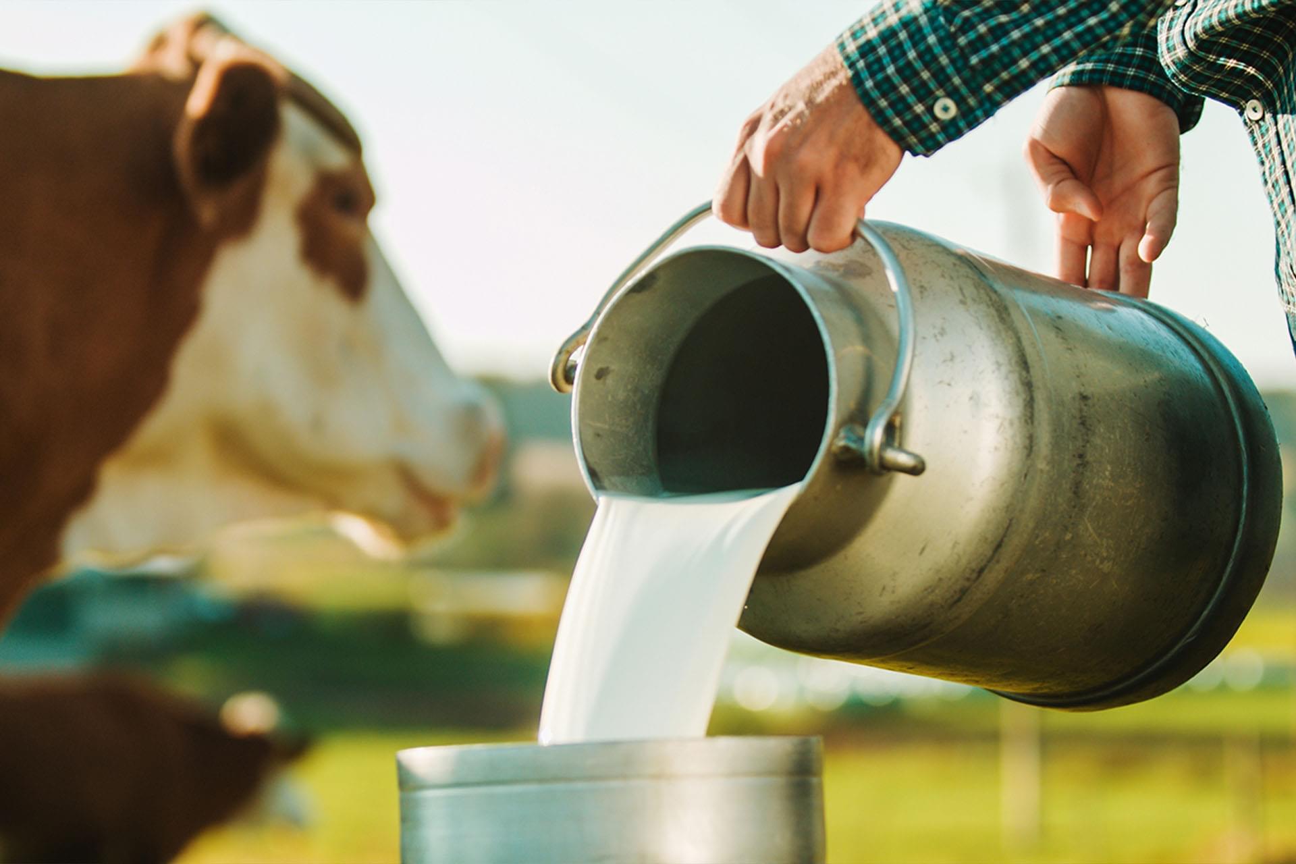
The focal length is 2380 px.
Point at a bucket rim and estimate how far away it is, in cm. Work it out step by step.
Location: (611, 759)
Edges: (397, 767), (821, 755)
Size in pixels = √((821 - 397)² + (767 - 755)²) = 424 px
Physical size ≈ 22.4 cm
Depth = focal length × physical size / size in pixels = 2380 × 22.4 / 424 = 125.7 cm
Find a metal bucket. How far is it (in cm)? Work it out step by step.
Location: (946, 456)
Edges: (573, 337), (1267, 565)
Size in pixels = √((1267 - 573)² + (565 - 337)²) = 730 px
Physical size ≈ 47.0 cm
Depth = focal length × physical size / size in pixels = 2380 × 47.0 / 730 = 153.2 cm
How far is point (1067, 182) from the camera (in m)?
1.815
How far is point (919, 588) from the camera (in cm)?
147.4
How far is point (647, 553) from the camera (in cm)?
143.6
